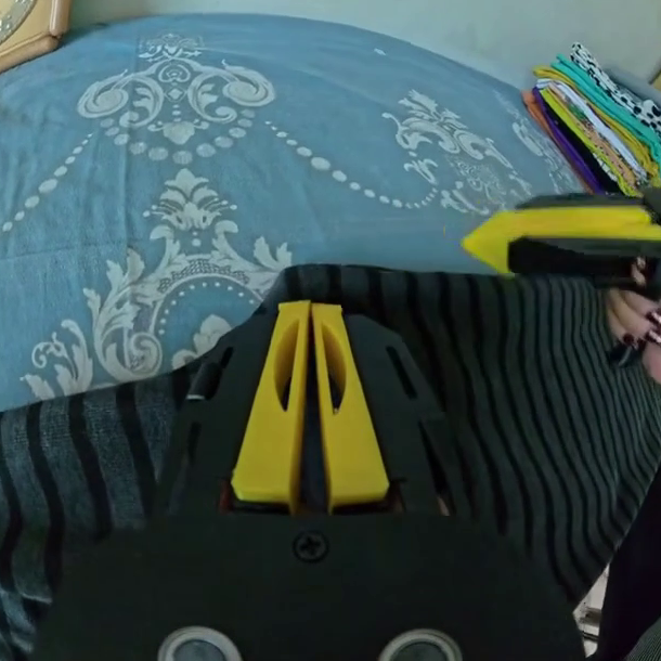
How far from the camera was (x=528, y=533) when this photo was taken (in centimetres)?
21.1

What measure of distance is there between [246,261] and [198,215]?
70 millimetres

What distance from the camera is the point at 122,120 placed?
26.7 centimetres

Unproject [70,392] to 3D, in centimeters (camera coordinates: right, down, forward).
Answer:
(-19.9, 5.1, 17.9)

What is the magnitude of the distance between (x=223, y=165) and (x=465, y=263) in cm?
30.4

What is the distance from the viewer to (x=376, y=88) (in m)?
0.436

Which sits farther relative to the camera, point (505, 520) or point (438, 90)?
point (438, 90)

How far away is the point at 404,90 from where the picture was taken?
1.530ft

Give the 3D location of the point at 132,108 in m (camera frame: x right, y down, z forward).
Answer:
(-0.255, -0.287, 0.277)

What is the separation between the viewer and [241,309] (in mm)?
246

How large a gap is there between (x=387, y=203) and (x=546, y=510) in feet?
1.231

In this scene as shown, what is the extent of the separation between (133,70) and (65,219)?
1.015ft

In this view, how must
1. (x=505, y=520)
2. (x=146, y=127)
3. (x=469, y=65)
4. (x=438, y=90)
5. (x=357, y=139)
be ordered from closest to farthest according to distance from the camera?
(x=505, y=520)
(x=146, y=127)
(x=357, y=139)
(x=438, y=90)
(x=469, y=65)

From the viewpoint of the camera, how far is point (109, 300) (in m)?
0.211

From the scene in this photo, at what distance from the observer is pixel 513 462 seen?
0.759ft

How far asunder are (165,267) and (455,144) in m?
0.501

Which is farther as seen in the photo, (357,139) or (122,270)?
(357,139)

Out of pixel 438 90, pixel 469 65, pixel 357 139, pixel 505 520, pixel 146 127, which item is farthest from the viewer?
pixel 469 65

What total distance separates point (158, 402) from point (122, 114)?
376mm

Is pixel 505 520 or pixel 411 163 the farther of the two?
pixel 411 163

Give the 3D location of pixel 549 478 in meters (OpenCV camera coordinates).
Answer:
(0.220, 0.149, 0.239)

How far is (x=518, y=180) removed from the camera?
48.7 cm

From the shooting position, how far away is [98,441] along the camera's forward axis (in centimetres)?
13.9
